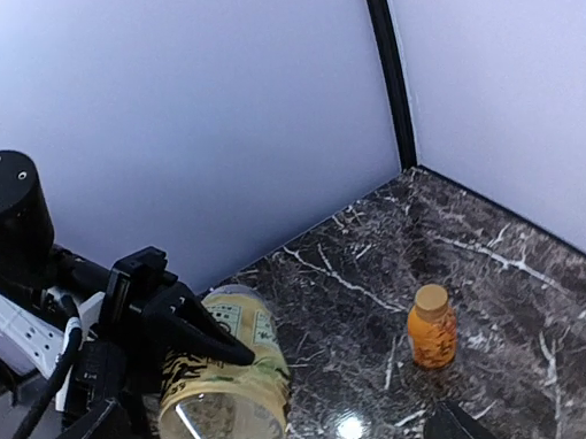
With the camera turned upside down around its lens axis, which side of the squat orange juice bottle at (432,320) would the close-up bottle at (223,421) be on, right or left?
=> right
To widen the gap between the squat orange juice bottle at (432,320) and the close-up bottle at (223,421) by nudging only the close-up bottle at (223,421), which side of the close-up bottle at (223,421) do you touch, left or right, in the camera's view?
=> right
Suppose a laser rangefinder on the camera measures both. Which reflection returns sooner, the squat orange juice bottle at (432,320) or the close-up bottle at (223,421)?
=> the close-up bottle
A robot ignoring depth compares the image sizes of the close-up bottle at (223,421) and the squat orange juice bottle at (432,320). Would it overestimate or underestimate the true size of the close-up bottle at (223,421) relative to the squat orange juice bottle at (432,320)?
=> overestimate
